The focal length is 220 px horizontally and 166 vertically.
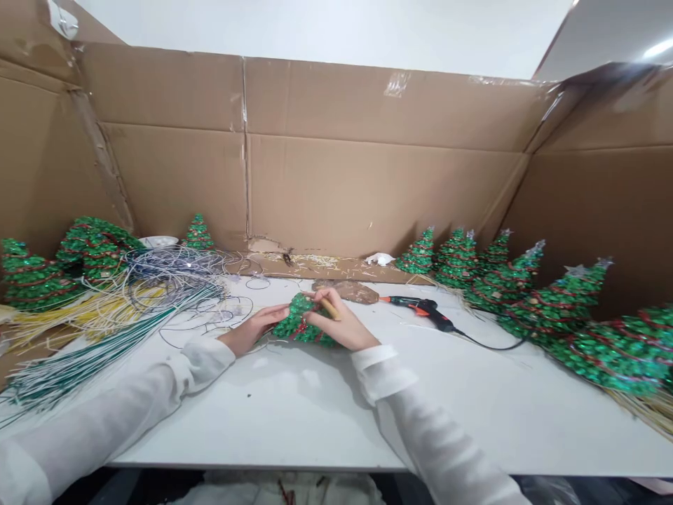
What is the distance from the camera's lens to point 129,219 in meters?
0.56

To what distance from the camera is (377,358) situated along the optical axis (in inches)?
11.01

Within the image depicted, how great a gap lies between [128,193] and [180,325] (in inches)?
20.94

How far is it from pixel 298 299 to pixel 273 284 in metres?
0.21

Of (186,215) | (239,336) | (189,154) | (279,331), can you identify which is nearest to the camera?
(239,336)

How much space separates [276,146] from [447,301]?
66.4cm

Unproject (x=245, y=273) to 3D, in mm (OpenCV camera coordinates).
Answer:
(-243, 75, 554)

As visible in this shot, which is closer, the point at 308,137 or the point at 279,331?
the point at 279,331

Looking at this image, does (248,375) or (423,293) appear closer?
(248,375)

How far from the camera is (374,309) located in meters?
0.51

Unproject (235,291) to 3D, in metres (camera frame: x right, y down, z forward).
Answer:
(-0.236, 0.123, 0.483)

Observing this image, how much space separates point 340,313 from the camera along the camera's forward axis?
0.32 m

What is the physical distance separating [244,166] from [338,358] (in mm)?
617

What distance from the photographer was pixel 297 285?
55.4 cm

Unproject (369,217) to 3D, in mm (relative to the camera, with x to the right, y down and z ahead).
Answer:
(95, -144, 706)

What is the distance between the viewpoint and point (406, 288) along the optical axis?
61.5 cm

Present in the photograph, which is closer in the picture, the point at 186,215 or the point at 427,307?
the point at 427,307

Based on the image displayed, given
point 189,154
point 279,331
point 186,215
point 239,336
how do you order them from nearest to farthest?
1. point 239,336
2. point 279,331
3. point 189,154
4. point 186,215

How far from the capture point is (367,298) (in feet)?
1.77

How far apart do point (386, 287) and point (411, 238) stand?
0.27 m

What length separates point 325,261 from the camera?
0.71 meters

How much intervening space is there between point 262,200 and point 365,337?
53.5 centimetres

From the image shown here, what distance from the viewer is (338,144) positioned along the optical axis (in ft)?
1.87
